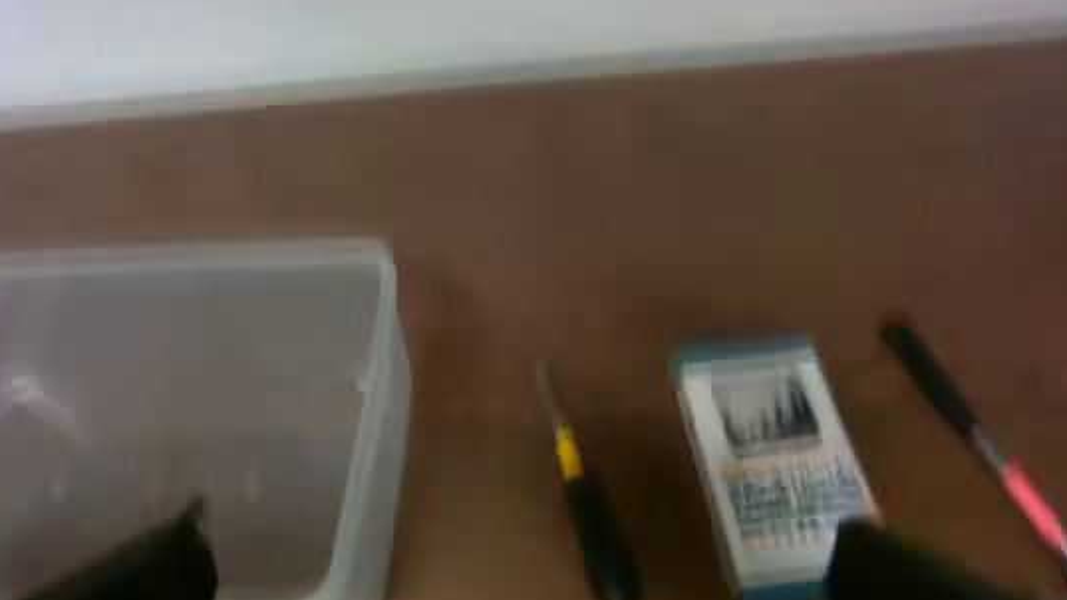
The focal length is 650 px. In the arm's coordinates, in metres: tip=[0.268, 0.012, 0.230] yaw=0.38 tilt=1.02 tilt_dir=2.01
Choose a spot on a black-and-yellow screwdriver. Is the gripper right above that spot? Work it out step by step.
Black-and-yellow screwdriver: at (585, 515)
Where the gripper would land: below the image
Error right in the image ≈ 0.013 m
Error up in the image ≈ 0.083 m
Image right, in the arm's axes = (cos(yaw), sin(yaw)) = (cos(0.38), sin(0.38)) = (0.929, 0.371)
Image up, in the arm's axes = (-sin(yaw), cos(yaw)) = (-0.371, 0.929)
Move = error right × image right + error up × image up = 0.013 × (0.929, 0.371) + 0.083 × (-0.371, 0.929) = (-0.019, 0.082) m
Goal = tip + move = (0.268, 0.012) + (-0.019, 0.082) = (0.249, 0.094) m
Distance to move = √((-0.019)² + 0.082²) = 0.084 m
Lined up (within 0.02 m)? 0.084 ≥ 0.02, so no
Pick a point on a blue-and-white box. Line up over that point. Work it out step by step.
Blue-and-white box: at (769, 465)
Where the gripper would land: below the image
Error right in the image ≈ 0.107 m
Error up in the image ≈ 0.101 m
Image right, in the arm's axes = (cos(yaw), sin(yaw)) = (cos(0.38), sin(0.38)) = (0.929, 0.371)
Image up, in the arm's axes = (-sin(yaw), cos(yaw)) = (-0.371, 0.929)
Move = error right × image right + error up × image up = 0.107 × (0.929, 0.371) + 0.101 × (-0.371, 0.929) = (0.062, 0.134) m
Goal = tip + move = (0.268, 0.012) + (0.062, 0.134) = (0.330, 0.146) m
Distance to move = √(0.062² + 0.134²) = 0.148 m
Lined up before moving (within 0.02 m)? 0.148 ≥ 0.02, so no
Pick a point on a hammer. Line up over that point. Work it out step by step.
Hammer: at (1028, 501)
Where the gripper would land: below the image
Error right in the image ≈ 0.238 m
Error up in the image ≈ 0.087 m
Image right, in the arm's axes = (cos(yaw), sin(yaw)) = (cos(0.38), sin(0.38)) = (0.929, 0.371)
Image up, in the arm's axes = (-sin(yaw), cos(yaw)) = (-0.371, 0.929)
Move = error right × image right + error up × image up = 0.238 × (0.929, 0.371) + 0.087 × (-0.371, 0.929) = (0.189, 0.169) m
Goal = tip + move = (0.268, 0.012) + (0.189, 0.169) = (0.457, 0.181) m
Distance to move = √(0.189² + 0.169²) = 0.254 m
Lined up before moving (within 0.02 m)? 0.254 ≥ 0.02, so no
